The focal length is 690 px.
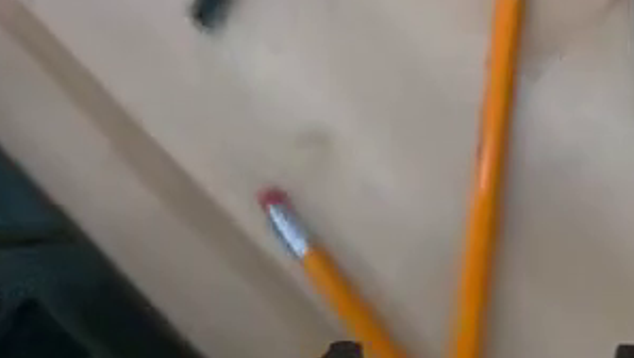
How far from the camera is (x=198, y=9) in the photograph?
0.241m

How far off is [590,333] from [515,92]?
73 mm

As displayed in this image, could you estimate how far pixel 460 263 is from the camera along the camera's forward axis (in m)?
0.201

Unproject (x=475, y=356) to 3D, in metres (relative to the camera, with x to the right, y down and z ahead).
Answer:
(0.047, 0.053, 0.196)

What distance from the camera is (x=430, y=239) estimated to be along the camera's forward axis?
0.204m

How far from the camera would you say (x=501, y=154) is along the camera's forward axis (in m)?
0.198

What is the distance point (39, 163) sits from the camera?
259 mm

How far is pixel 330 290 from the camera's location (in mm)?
211

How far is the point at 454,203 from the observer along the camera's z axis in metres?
0.203

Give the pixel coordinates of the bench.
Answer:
(379,99)

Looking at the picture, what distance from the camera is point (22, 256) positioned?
23.9 centimetres

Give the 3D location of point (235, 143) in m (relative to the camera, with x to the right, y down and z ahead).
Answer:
(-0.025, -0.011, 0.231)
